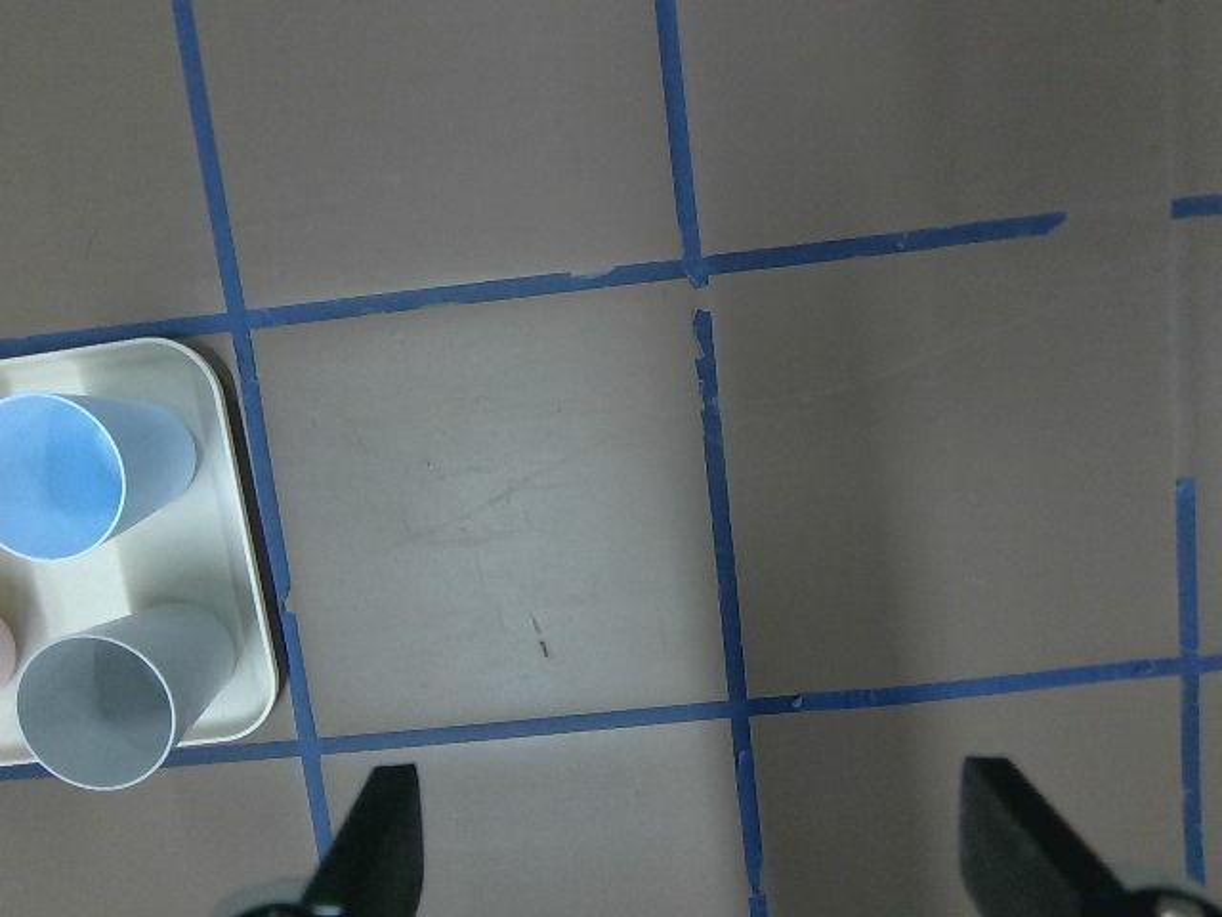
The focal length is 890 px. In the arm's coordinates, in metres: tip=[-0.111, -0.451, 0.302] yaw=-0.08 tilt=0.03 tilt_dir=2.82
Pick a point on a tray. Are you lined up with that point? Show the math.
Tray: at (188, 553)
Where the gripper would land: (662, 508)
Offset right in the picture ≈ -0.256 m
Offset up in the picture ≈ -0.019 m
Picture right, in the arm's axes = (cos(yaw), sin(yaw)) = (cos(-0.08), sin(-0.08)) = (0.997, -0.080)
Picture up, in the arm's axes = (-sin(yaw), cos(yaw)) = (0.080, 0.997)
Move = offset right * picture right + offset up * picture up = -0.256 * (0.997, -0.080) + (-0.019) * (0.080, 0.997) = (-0.257, 0.002) m
Goal = tip + move = (-0.111, -0.451) + (-0.257, 0.002) = (-0.368, -0.449) m
Length of the move = sqrt((-0.257)^2 + 0.002^2) = 0.257 m
Lined up (within 0.02 m)? 0.257 >= 0.02, so no
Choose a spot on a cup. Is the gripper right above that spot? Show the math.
Cup: at (111, 696)
Where the gripper would land: (662, 508)
Offset right in the picture ≈ -0.286 m
Offset up in the picture ≈ -0.086 m
Picture right, in the arm's axes = (cos(yaw), sin(yaw)) = (cos(-0.08), sin(-0.08)) = (0.997, -0.080)
Picture up, in the arm's axes = (-sin(yaw), cos(yaw)) = (0.080, 0.997)
Move = offset right * picture right + offset up * picture up = -0.286 * (0.997, -0.080) + (-0.086) * (0.080, 0.997) = (-0.292, -0.063) m
Goal = tip + move = (-0.111, -0.451) + (-0.292, -0.063) = (-0.403, -0.514) m
Length of the move = sqrt((-0.292)^2 + (-0.063)^2) = 0.299 m
Lined up (within 0.02 m)? 0.299 >= 0.02, so no
